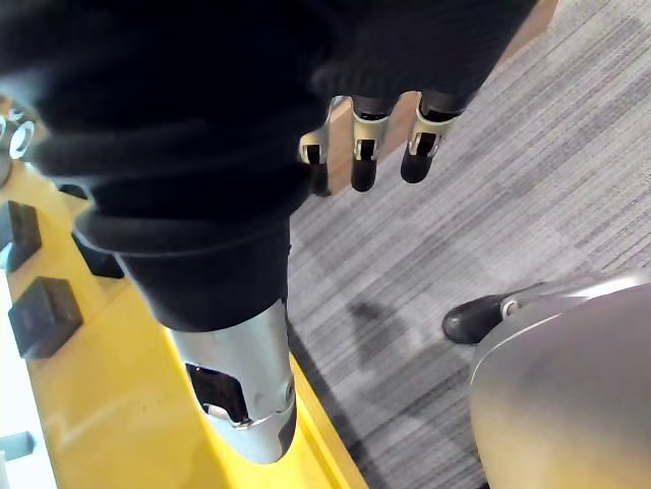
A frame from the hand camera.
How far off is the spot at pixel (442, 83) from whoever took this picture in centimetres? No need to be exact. That's 8 centimeters.
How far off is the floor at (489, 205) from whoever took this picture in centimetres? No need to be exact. That's 57 centimeters.
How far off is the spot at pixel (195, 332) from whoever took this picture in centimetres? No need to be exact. That's 7 centimeters.
